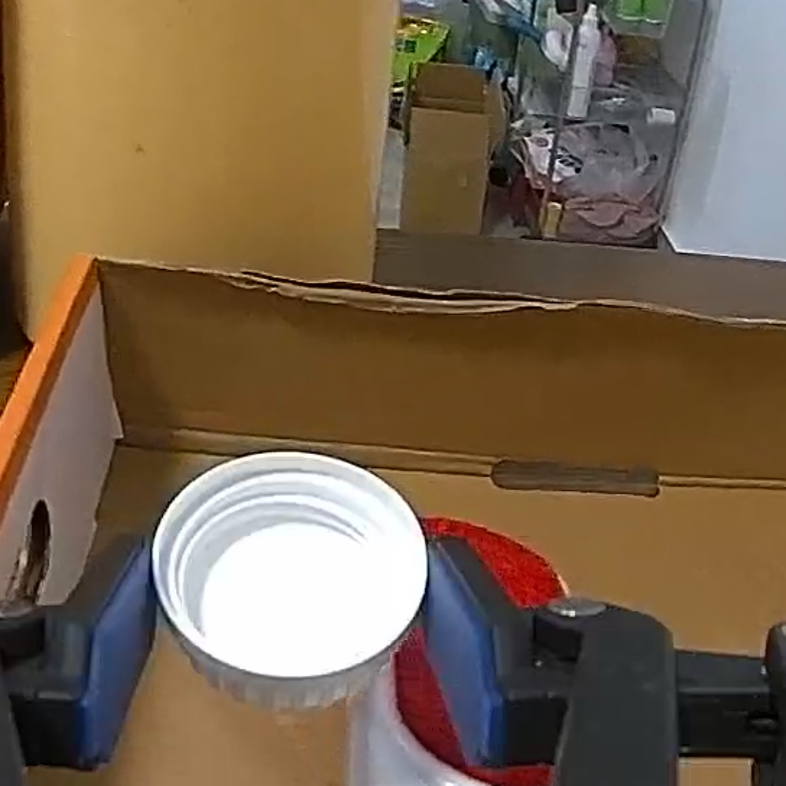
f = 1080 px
I need the width of the cap seen at column 292, row 584. In cm, please. Return JSON.
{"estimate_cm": 3.7}
Find the depth of the cap seen at column 292, row 584. In cm, please. Return JSON.
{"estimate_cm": 14.6}
